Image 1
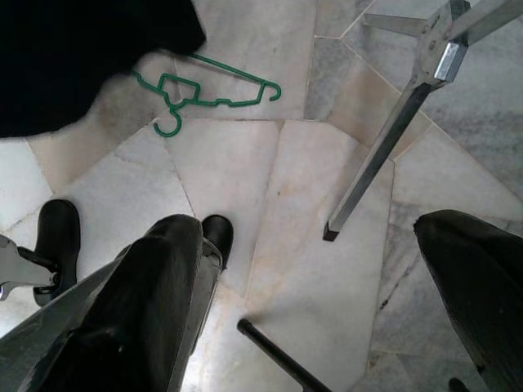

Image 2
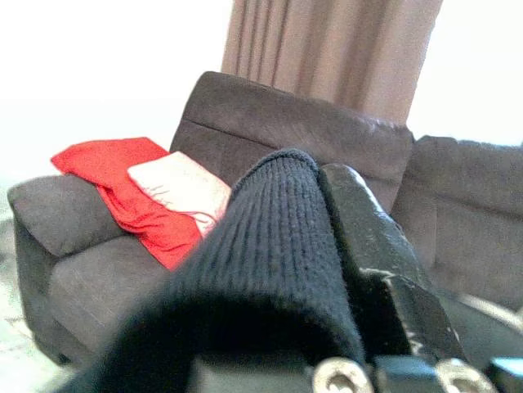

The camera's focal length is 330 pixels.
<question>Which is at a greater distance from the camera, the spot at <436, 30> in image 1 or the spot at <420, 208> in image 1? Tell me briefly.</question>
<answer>The more distant is the spot at <420, 208> in image 1.</answer>
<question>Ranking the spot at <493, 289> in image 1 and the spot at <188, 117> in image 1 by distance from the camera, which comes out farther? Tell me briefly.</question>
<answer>That would be the spot at <188, 117> in image 1.</answer>
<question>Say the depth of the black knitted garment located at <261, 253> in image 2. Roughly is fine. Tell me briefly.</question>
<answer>The camera is 0.08m from the black knitted garment located at <261, 253> in image 2.</answer>
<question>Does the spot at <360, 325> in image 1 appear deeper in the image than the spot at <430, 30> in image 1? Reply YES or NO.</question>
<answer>YES</answer>
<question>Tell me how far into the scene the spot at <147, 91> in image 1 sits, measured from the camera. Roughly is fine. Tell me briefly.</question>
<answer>It's roughly 0.63m from the lens.</answer>
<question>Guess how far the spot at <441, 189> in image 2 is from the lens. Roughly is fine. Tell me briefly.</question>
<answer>Depth: 0.96m.</answer>
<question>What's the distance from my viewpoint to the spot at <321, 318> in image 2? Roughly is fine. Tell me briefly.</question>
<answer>It's roughly 0.07m from the lens.</answer>
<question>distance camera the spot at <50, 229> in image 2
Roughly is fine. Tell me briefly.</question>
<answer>0.85m.</answer>
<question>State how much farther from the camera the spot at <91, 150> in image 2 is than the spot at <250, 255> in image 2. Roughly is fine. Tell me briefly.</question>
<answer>The spot at <91, 150> in image 2 sits 0.95m further back.</answer>
